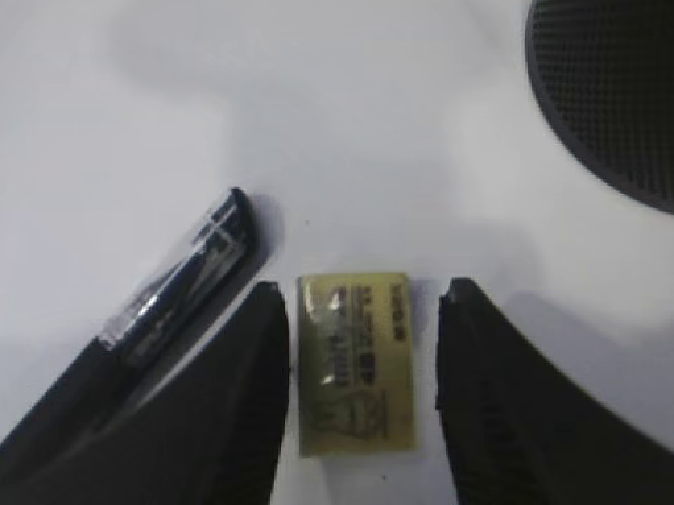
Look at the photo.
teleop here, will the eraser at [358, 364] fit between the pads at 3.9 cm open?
Yes.
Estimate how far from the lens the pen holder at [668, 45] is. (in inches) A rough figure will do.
Roughly 4 in.
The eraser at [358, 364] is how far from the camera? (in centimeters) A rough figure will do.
Roughly 12 cm.
